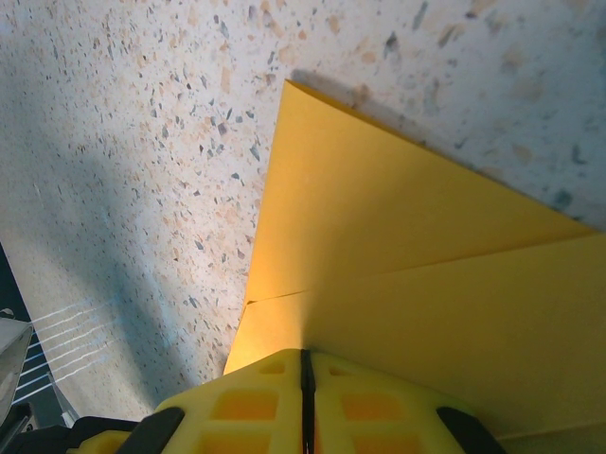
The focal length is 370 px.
which nearer the spot at pixel x=339, y=148 vs the spot at pixel x=183, y=38 = spot at pixel x=339, y=148
viewer distance to the spot at pixel x=330, y=396 (inches) = 2.6
more distant of the spot at pixel x=384, y=105 / the spot at pixel x=317, y=279 = spot at pixel x=317, y=279
3D dist the spot at pixel x=183, y=38 to the spot at pixel x=317, y=279 (inches) = 2.6
range to the spot at pixel x=351, y=166 (inches) = 2.6
distance camera to the spot at pixel x=541, y=177 (inches) = 1.9
Distance (the spot at pixel x=351, y=166, the spot at pixel x=384, y=105) (inches) = 0.5
